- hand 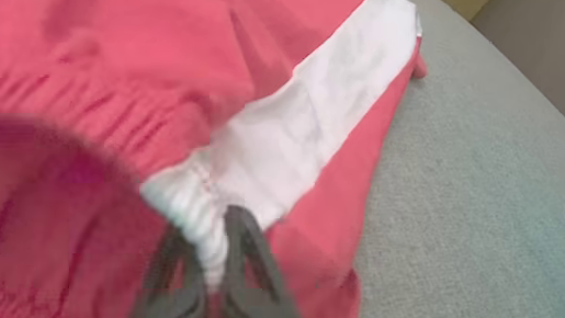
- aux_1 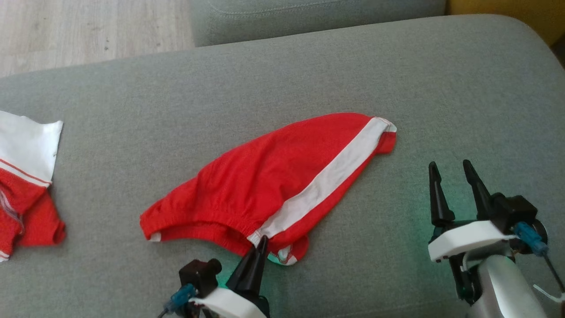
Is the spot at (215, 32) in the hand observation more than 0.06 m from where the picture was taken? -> Yes
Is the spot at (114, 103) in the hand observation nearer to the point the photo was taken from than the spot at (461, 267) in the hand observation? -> Yes
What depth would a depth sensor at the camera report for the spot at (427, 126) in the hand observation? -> Approx. 0.31 m
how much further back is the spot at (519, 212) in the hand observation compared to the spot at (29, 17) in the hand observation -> Approx. 0.19 m
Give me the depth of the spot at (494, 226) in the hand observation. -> Approx. 0.28 m
